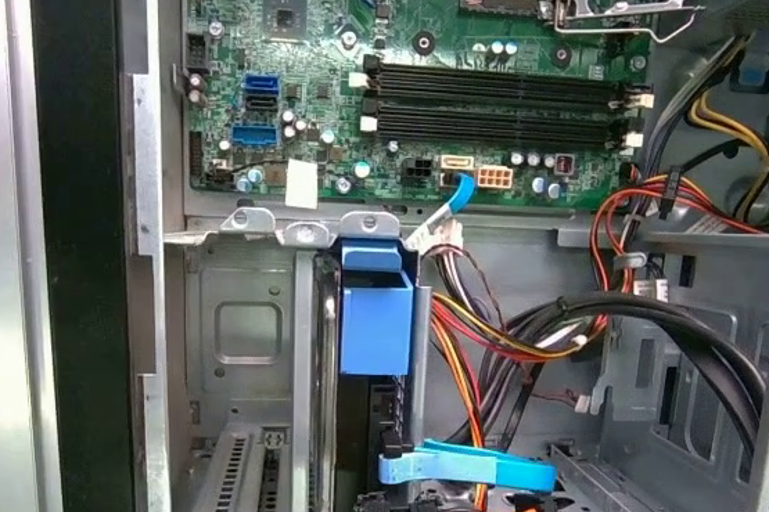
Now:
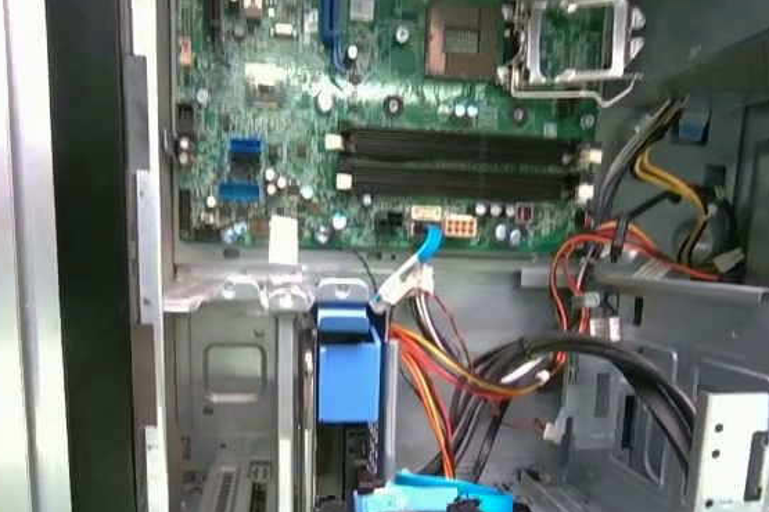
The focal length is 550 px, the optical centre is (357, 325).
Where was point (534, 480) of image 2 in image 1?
[565, 455]
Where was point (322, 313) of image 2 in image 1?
[346, 249]
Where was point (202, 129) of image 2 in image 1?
[215, 66]
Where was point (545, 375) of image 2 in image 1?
[582, 340]
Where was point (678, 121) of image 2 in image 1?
[739, 63]
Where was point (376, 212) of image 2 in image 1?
[403, 160]
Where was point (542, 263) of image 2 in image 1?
[580, 222]
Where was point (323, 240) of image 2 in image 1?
[344, 190]
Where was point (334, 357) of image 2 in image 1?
[360, 301]
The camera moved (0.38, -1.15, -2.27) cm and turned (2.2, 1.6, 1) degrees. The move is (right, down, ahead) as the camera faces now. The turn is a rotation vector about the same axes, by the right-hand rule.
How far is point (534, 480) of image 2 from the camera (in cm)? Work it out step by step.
Match in image 1: (565, 455)
Lens distortion: small
With the camera's turn undone = (565, 455) rotated by (-2.2, -1.6, -1) degrees = (552, 473)
Parallax in x = 552 - 534 = 18 px
Pixels from centre = 552 - 357 = 195 px
Depth = (focal length * move right - pixels from centre * move ahead) / parallax = (550 * 0.38 - 195 * (-2.27)) / 18 = (209 - (-442.65)) / 18 = 651.65 / 18 = 36.2 cm
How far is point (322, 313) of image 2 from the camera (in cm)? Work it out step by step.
Match in image 1: (346, 249)
Lens distortion: small
With the camera's turn undone = (346, 249) rotated by (-2.2, -1.6, -1) degrees = (330, 271)
Parallax in y = 271 - 313 = -42 px
Pixels from centre = 271 - 325 = -54 px
Depth = (focal length * move down - pixels from centre * move ahead) / parallax = (550 * (-1.15) - (-54) * (-2.27)) / (-42) = (-632.5 - 122.58) / (-42) = -755.08 / (-42) = 18.0 cm
